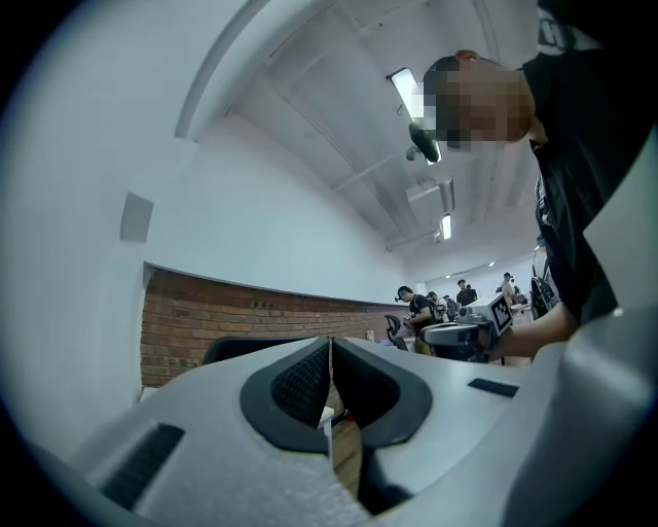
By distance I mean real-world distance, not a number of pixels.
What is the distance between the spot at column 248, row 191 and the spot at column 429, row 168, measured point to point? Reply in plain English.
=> Just about 2.87 meters.
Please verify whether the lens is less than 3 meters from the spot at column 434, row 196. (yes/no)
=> yes
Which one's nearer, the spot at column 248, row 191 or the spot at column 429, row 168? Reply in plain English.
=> It's the spot at column 248, row 191.
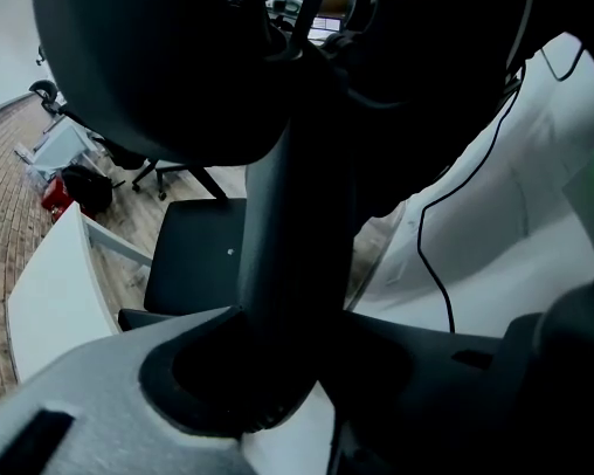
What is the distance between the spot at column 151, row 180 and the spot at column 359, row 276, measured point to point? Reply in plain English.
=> Just about 1.91 meters.
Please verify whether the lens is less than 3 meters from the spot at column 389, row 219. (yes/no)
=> yes
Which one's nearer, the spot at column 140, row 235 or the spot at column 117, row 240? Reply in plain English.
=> It's the spot at column 117, row 240.
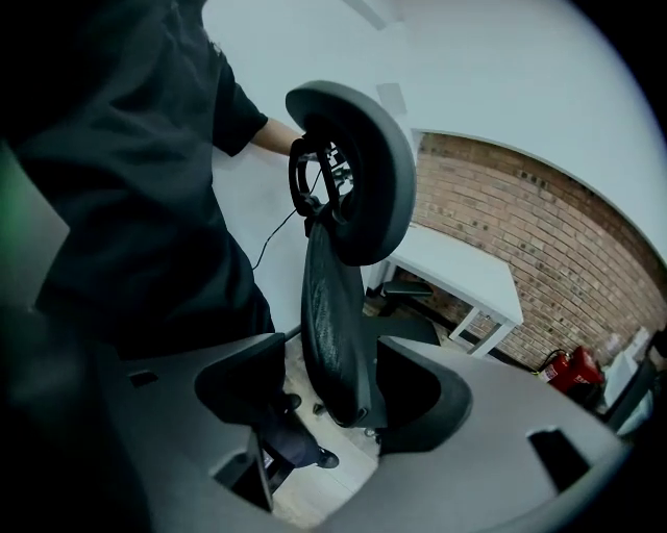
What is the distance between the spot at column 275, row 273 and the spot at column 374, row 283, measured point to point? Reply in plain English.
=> Just about 1.00 meters.
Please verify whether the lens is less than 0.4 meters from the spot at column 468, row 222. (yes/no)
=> no
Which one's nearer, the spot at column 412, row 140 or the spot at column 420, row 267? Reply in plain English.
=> It's the spot at column 420, row 267.
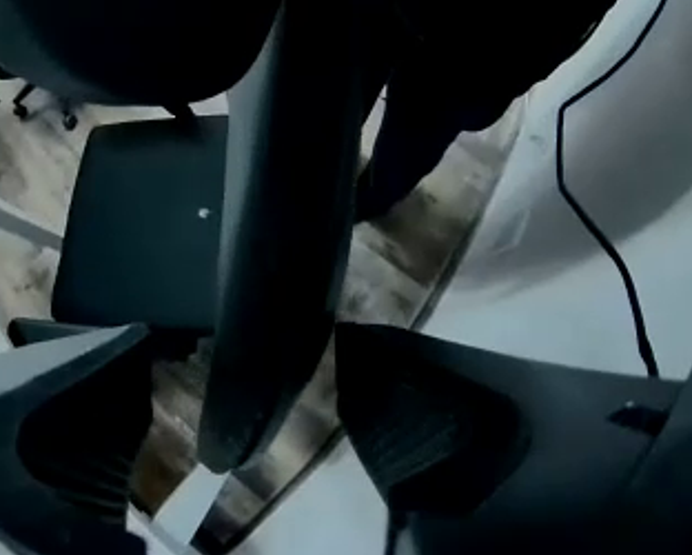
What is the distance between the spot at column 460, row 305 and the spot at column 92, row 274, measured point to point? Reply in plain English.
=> Just about 0.87 meters.
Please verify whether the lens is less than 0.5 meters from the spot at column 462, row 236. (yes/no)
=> no
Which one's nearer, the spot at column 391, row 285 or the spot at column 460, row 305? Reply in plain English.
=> It's the spot at column 460, row 305.
